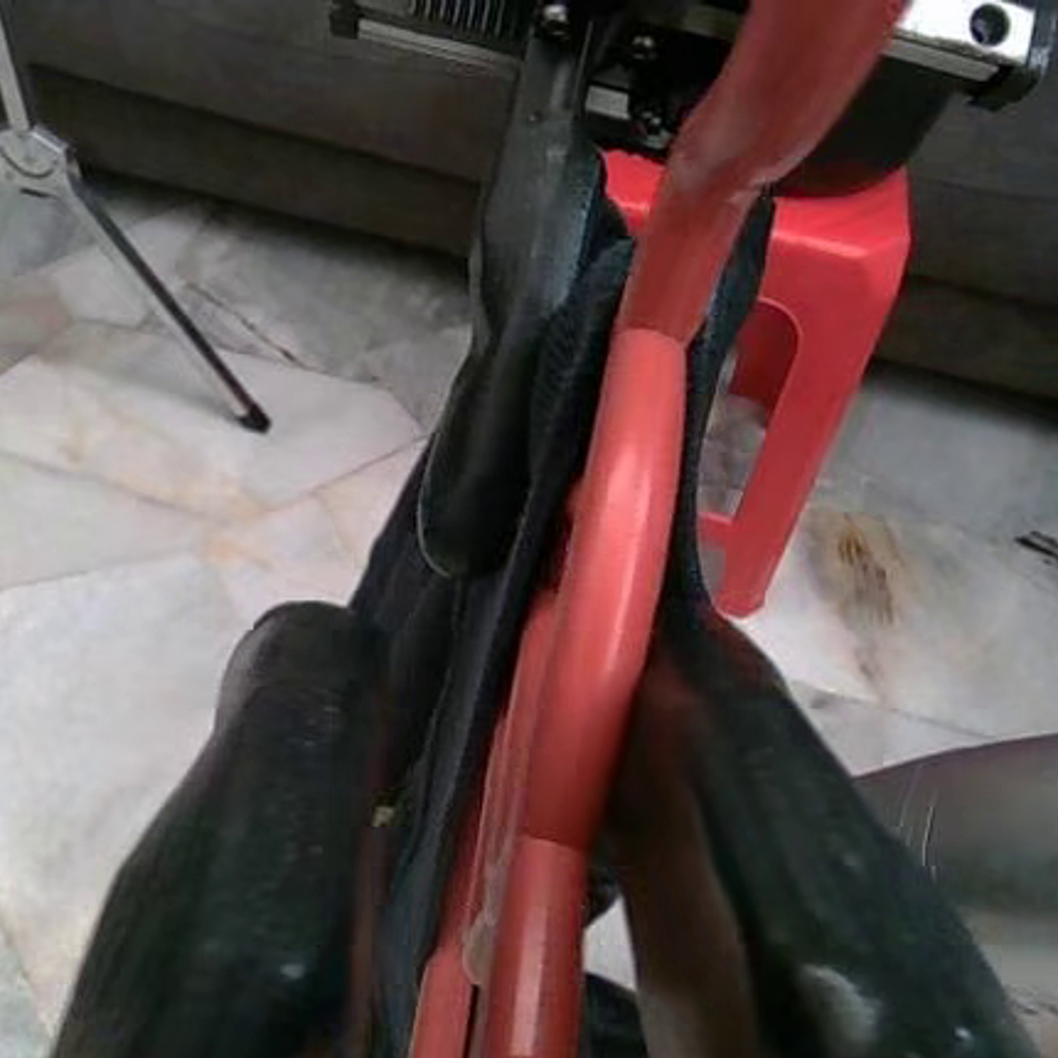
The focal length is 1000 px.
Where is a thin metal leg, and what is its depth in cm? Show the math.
Position in the image: (119, 247)
Edges: (67, 183), (264, 432)
Apparent size = √((264 − 67)² + (432 − 183)²) = 318 px
Real size ≈ 33.6 cm
Depth = focal length × real size / apparent size = 1000 × 33.6 / 318 = 105.7 cm
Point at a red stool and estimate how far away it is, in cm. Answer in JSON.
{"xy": [840, 247], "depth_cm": 79.0}
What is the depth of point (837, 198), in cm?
81.0
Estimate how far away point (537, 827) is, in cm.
7.6
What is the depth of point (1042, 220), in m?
1.020
